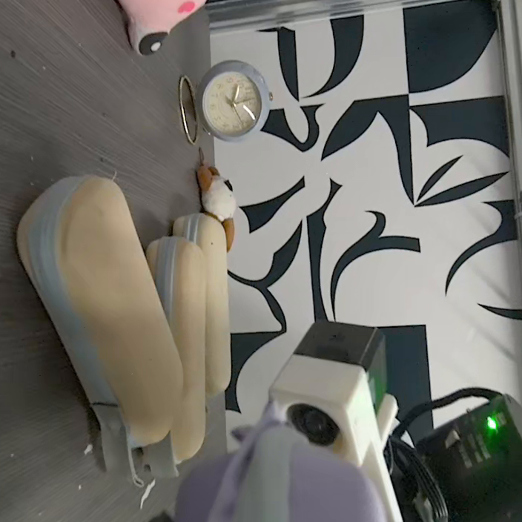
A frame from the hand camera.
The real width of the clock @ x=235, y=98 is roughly 8.5 cm.
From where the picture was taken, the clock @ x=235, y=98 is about 58.7 cm away.
